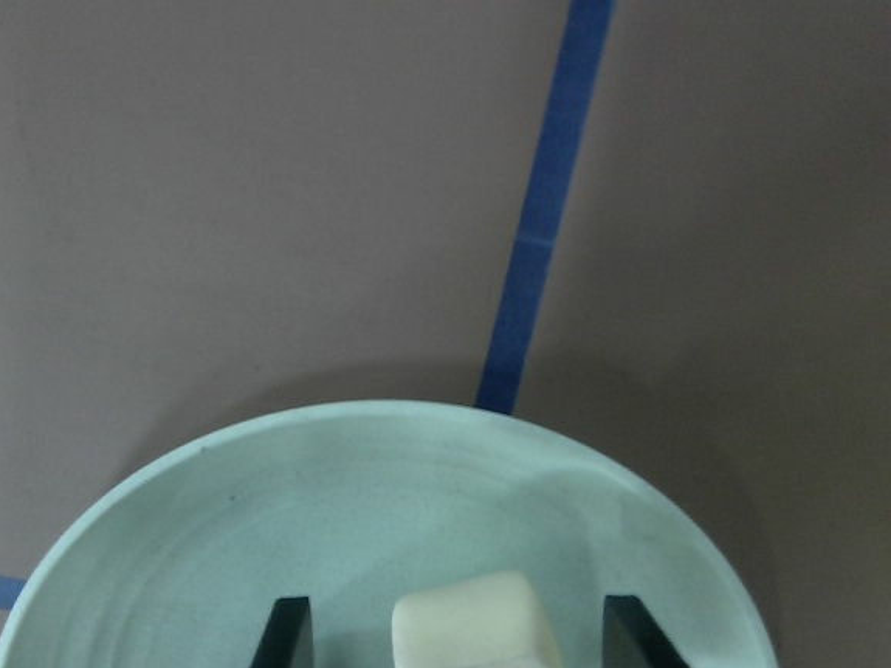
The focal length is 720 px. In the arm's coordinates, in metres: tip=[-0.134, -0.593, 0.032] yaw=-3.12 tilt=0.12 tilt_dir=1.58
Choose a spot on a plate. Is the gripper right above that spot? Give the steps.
Plate: at (358, 504)
Going straight down, the gripper lands at: (454, 631)
Offset right in the image: about -0.023 m
Offset up in the image: about 0.018 m
Image right, in the arm's axes = (cos(yaw), sin(yaw)) = (cos(-3.12), sin(-3.12)) = (-1.000, -0.022)
Image up, in the arm's axes = (-sin(yaw), cos(yaw)) = (0.022, -1.000)
Move = offset right * image right + offset up * image up = -0.023 * (-1.000, -0.022) + 0.018 * (0.022, -1.000) = (0.023, -0.017) m
Goal = tip + move = (-0.134, -0.593) + (0.023, -0.017) = (-0.111, -0.610) m
Length of the move = sqrt(0.023^2 + (-0.017)^2) = 0.029 m
Lined up (within 0.02 m)? 0.029 >= 0.02, so no
